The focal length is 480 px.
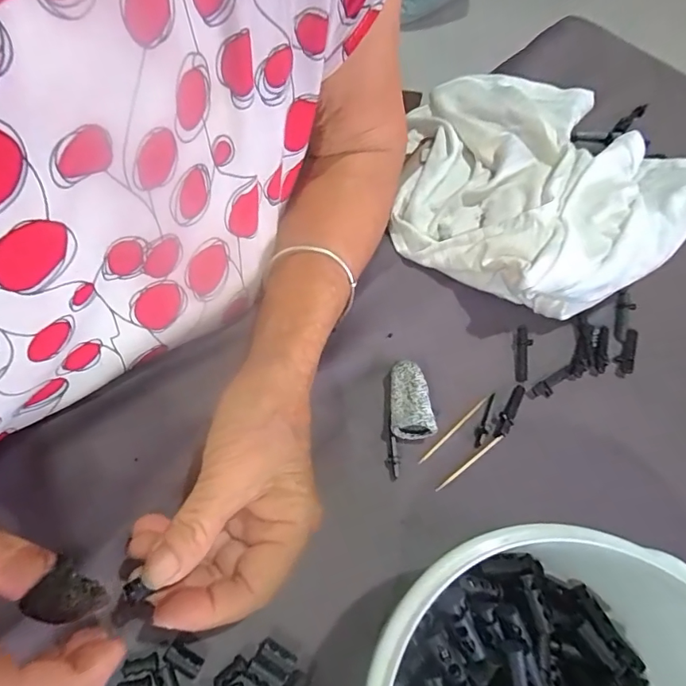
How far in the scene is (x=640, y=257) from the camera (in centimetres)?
31.7

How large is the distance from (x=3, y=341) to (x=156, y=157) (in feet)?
0.336

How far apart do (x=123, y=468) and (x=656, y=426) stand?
12.99 inches

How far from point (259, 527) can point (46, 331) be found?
13.4cm

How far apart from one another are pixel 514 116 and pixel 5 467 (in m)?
0.412

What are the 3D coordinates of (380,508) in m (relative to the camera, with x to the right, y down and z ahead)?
(0.020, 0.095, 0.278)

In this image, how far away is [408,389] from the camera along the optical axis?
11.51 inches

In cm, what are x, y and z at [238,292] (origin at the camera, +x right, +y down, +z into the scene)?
(-6.2, -3.0, 28.0)

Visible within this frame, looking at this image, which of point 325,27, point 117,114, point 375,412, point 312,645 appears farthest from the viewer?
point 375,412

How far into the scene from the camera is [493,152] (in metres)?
0.368

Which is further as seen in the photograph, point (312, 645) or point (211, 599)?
point (312, 645)

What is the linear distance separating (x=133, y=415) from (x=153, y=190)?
13.9 cm

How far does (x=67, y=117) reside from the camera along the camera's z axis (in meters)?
0.153

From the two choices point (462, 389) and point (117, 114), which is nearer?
point (117, 114)

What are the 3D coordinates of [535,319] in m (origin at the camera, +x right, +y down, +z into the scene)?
(0.125, -0.015, 0.333)

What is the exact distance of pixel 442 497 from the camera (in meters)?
0.284

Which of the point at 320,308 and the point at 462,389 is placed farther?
the point at 462,389

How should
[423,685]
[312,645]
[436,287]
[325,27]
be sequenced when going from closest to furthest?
1. [423,685]
2. [325,27]
3. [312,645]
4. [436,287]

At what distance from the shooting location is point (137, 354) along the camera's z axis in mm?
258

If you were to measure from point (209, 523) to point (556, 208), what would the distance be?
281mm

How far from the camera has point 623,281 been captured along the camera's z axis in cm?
32.2

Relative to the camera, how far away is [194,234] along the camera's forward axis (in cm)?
22.9

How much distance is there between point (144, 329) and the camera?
249 millimetres
